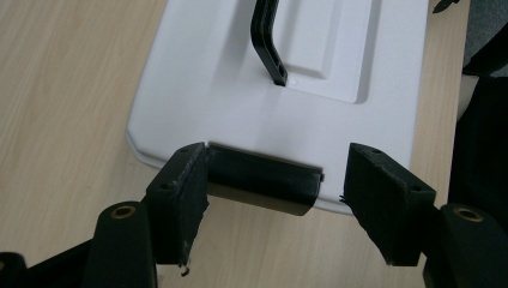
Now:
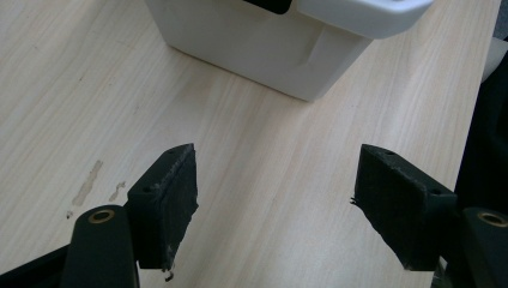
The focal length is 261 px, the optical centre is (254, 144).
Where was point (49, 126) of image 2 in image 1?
hidden
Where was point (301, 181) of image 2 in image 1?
[321, 261]
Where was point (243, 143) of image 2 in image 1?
[270, 238]
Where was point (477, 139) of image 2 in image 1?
[459, 181]
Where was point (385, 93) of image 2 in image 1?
hidden
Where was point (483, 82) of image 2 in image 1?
[458, 123]
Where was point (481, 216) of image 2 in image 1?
on the gripper
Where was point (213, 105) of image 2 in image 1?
[241, 210]
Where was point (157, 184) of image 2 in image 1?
on the gripper
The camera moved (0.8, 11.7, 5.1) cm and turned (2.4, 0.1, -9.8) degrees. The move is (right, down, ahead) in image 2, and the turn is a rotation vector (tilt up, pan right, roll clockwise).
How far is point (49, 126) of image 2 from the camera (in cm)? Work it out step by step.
Same point in image 1: hidden, so can't triangulate
Depth by eye: about 22.1 cm
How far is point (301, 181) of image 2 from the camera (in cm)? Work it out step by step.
Same point in image 1: (321, 261)
Lens distortion: small
With the camera's turn undone = (321, 261) rotated by (-2.4, -0.1, 9.8) degrees = (300, 284)
Shift in y = 284 - 181 = 103 px
Pixels from centre = 284 - 144 = 140 px
Depth = (focal length * move down - pixels from centre * move ahead) / shift = (261 * 11.7 - 140 * 5.1) / 103 = (3053.7 - 714) / 103 = 2339.7 / 103 = 22.7 cm
